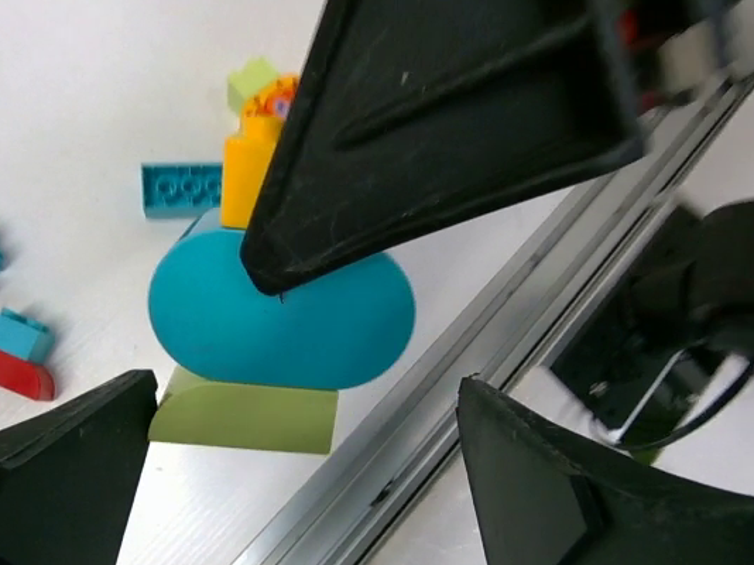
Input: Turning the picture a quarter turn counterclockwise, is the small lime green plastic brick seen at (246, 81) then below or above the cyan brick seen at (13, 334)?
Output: above
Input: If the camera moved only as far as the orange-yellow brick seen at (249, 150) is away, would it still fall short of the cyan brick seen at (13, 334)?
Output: yes
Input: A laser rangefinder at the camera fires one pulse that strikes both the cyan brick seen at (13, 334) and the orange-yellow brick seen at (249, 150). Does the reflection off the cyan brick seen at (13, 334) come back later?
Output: yes
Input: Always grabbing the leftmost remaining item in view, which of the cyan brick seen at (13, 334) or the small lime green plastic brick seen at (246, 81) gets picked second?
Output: the small lime green plastic brick
